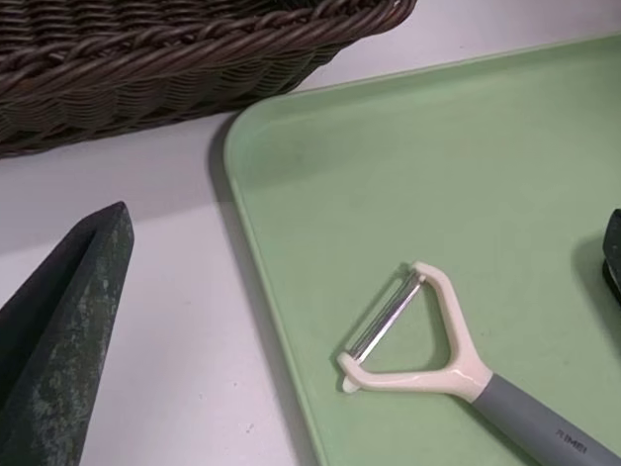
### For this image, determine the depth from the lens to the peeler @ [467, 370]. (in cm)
27.5 cm

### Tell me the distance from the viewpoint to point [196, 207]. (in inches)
12.1 in

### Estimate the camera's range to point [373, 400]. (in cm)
27.8 cm

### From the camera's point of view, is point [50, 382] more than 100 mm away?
No

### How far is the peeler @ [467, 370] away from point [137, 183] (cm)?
17.6 cm

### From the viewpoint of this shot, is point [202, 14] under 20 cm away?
No

